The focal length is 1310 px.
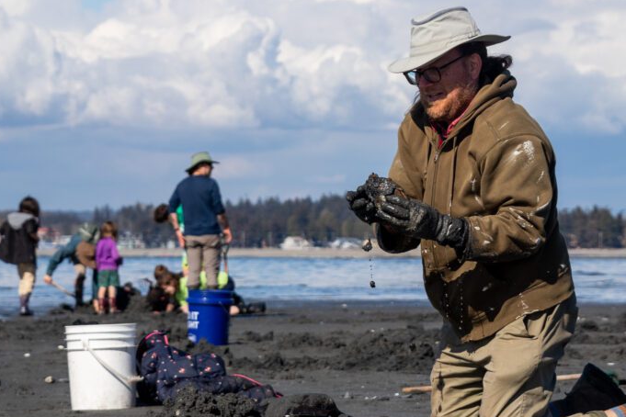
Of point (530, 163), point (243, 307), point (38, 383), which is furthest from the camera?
point (243, 307)

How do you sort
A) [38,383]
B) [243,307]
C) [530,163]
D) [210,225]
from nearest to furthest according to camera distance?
[530,163]
[38,383]
[210,225]
[243,307]

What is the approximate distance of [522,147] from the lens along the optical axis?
587 centimetres

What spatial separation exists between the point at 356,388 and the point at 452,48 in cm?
462

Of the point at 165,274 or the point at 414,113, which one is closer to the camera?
the point at 414,113

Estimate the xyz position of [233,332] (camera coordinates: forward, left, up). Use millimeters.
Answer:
(16170, 986, -1536)

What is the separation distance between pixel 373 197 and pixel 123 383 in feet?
12.1

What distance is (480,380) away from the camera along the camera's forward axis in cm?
647

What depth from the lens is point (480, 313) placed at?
6.18 metres

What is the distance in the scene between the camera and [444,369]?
654 cm

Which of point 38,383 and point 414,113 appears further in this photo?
point 38,383

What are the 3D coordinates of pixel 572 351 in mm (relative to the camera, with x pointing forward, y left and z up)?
(13044, -2566, -1416)

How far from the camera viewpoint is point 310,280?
3901 cm

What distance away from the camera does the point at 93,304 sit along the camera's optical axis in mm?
20313

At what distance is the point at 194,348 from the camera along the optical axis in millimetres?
12209

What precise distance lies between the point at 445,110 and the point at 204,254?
35.3ft

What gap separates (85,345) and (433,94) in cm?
370

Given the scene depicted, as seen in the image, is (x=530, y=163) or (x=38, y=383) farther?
(x=38, y=383)

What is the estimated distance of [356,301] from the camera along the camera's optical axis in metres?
25.3

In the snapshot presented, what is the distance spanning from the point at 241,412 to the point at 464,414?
112 cm

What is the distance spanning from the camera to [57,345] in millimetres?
14751

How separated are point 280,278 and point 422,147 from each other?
35075 millimetres

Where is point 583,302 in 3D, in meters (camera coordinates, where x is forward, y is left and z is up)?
(23.91, -4.90, -1.71)
